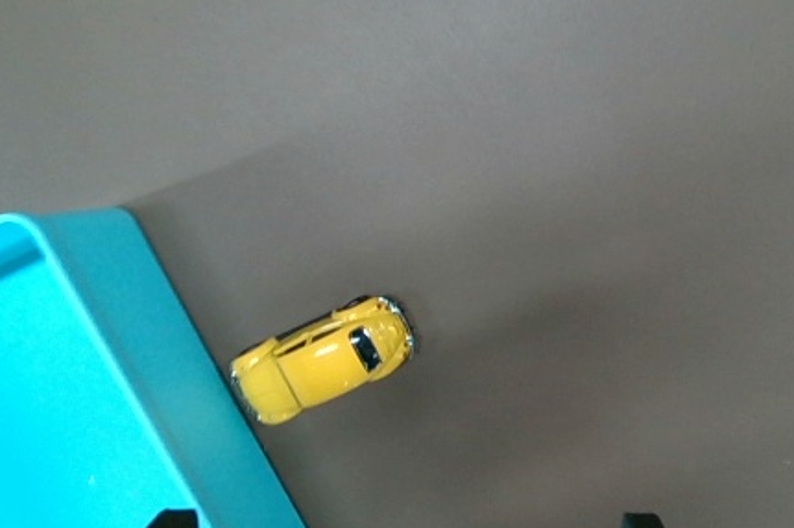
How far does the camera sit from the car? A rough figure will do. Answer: Around 394mm
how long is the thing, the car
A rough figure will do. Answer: Around 102mm
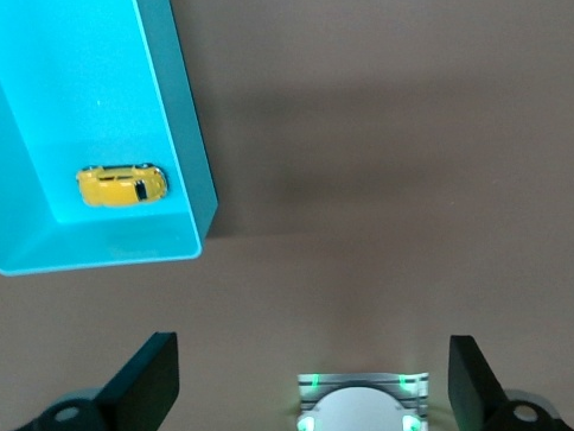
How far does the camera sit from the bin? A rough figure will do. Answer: Around 495mm
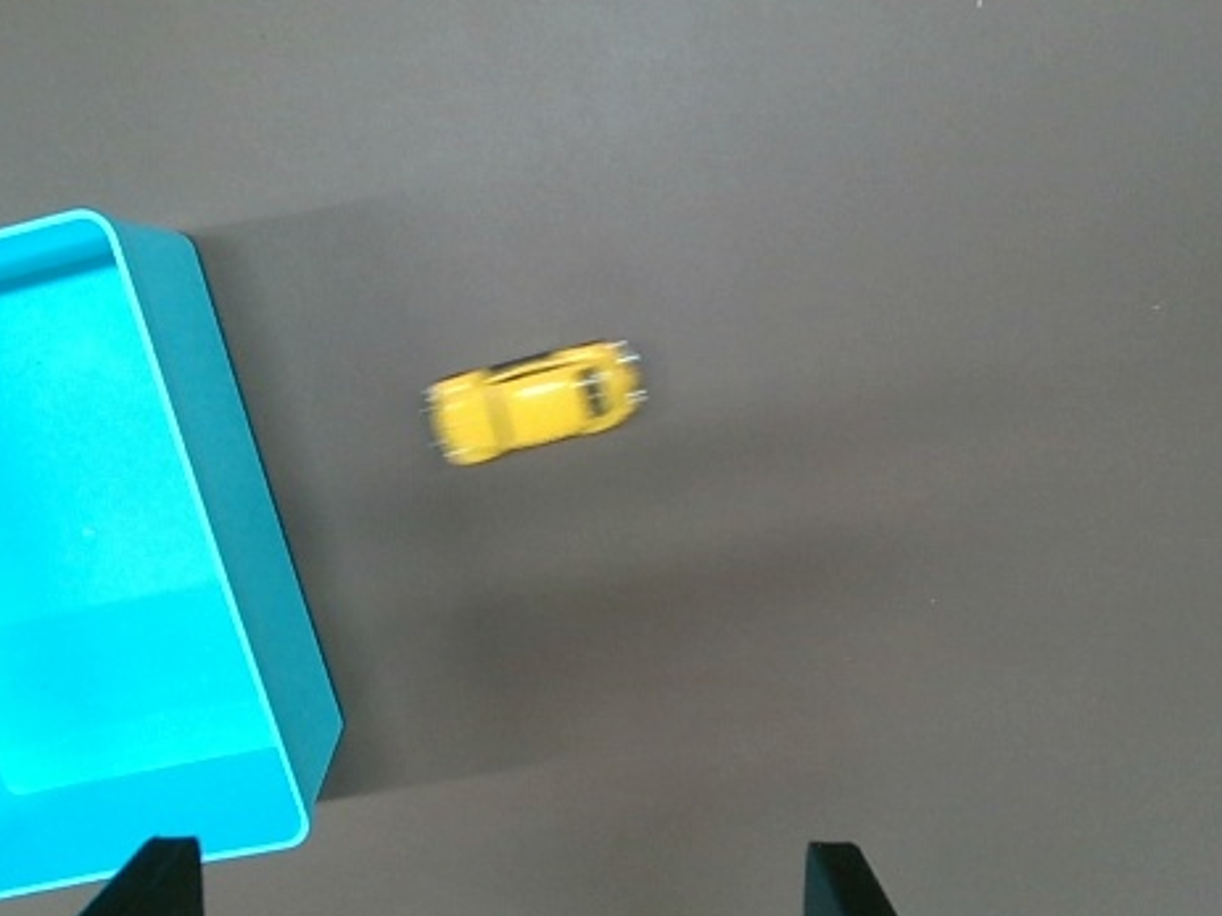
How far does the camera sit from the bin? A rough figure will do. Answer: Around 513mm
